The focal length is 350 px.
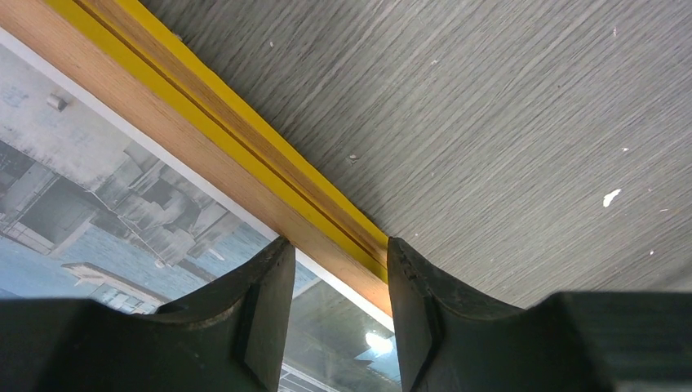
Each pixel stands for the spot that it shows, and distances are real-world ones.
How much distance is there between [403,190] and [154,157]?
0.095m

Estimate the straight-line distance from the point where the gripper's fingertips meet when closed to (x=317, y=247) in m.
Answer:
0.011

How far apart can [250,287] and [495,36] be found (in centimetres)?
11.2

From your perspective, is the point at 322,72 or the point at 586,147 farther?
the point at 586,147

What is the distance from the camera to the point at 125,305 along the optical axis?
159 mm

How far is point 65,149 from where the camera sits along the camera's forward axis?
0.115m

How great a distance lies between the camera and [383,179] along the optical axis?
0.476 feet

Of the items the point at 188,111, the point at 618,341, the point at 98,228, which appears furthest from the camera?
the point at 98,228

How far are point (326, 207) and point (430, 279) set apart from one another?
0.196 ft

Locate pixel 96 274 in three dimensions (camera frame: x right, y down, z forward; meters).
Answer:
(-0.104, 0.032, 0.146)

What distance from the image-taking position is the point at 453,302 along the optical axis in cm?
7.8

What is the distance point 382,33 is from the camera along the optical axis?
0.113 meters

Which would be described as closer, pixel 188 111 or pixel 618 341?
pixel 618 341

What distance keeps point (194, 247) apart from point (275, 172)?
5.0 cm

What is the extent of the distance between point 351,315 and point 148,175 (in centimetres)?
11.7

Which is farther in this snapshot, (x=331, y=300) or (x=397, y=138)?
(x=331, y=300)

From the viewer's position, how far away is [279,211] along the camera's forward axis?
138 millimetres

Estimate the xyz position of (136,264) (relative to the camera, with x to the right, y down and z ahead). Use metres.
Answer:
(-0.087, 0.027, 0.146)

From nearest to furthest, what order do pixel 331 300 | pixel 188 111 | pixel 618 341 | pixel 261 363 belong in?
pixel 618 341 → pixel 261 363 → pixel 188 111 → pixel 331 300

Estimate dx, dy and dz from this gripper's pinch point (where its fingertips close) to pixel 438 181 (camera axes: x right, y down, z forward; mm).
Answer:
(42, -25, 1)

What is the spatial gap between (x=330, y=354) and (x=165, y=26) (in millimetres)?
178

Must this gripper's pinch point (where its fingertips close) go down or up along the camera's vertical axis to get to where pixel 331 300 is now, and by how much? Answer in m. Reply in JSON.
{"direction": "down", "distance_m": 0.033}

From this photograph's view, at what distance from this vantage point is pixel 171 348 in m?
0.048

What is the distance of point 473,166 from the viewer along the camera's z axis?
14.8cm

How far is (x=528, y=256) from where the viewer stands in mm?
187

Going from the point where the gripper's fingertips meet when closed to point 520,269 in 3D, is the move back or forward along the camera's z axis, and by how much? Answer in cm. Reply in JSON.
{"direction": "forward", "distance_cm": 4.2}

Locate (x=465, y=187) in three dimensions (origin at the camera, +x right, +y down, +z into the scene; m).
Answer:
(0.052, -0.005, 0.154)
